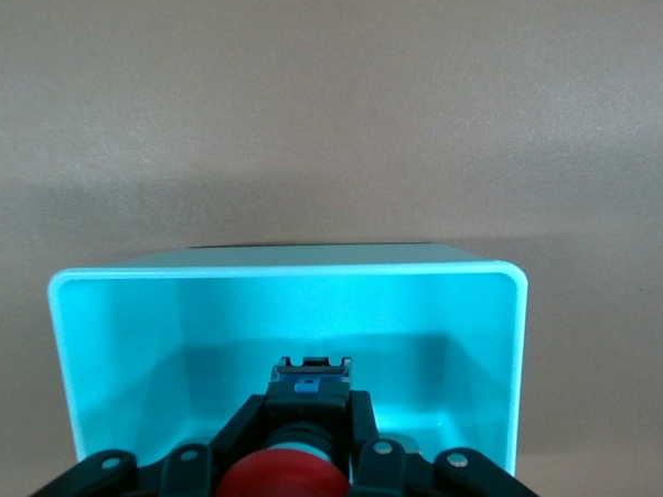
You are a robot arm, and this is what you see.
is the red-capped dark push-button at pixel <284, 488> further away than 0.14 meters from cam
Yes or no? No.
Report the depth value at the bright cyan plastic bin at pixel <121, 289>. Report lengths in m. The bright cyan plastic bin at pixel <121, 289> sits about 0.157 meters away.
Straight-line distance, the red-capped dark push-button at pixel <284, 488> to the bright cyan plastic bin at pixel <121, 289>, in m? approx 0.096 meters
